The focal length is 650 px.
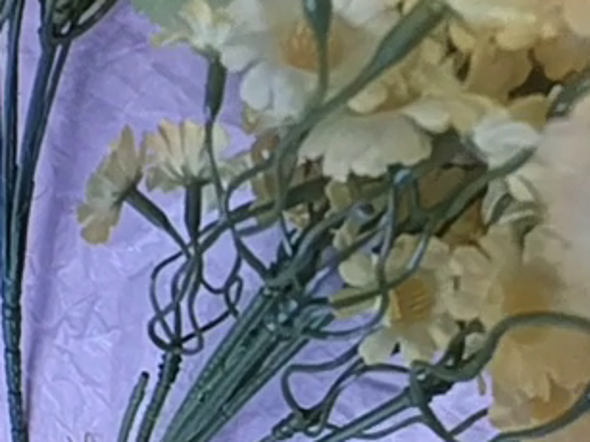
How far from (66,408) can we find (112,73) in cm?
10.2

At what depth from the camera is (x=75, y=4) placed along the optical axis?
0.462ft

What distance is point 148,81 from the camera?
0.151 m

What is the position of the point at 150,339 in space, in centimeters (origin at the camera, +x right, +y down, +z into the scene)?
(-3.7, 3.0, 16.3)

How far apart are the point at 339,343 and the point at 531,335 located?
0.059 m

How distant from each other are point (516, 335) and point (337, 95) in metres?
0.039

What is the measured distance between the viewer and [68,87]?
0.166 m

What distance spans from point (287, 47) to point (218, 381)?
0.088 meters

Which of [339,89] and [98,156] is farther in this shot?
[98,156]

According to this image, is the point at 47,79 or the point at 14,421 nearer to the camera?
the point at 47,79

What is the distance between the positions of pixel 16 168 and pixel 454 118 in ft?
0.438

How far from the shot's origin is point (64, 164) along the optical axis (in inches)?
6.75

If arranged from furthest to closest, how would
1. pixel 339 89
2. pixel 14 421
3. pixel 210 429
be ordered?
pixel 14 421 > pixel 210 429 > pixel 339 89

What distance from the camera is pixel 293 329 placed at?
133 mm

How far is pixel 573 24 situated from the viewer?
0.068 m

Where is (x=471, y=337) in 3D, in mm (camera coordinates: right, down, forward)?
(24, 16, 85)

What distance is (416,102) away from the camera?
81mm

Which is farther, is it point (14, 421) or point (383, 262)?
point (14, 421)

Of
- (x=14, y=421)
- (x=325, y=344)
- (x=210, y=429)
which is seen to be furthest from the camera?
(x=14, y=421)

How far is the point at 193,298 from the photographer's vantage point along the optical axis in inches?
5.96

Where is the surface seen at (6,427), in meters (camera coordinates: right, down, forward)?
(-0.106, 0.072, 0.212)

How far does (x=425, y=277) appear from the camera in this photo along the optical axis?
0.294ft
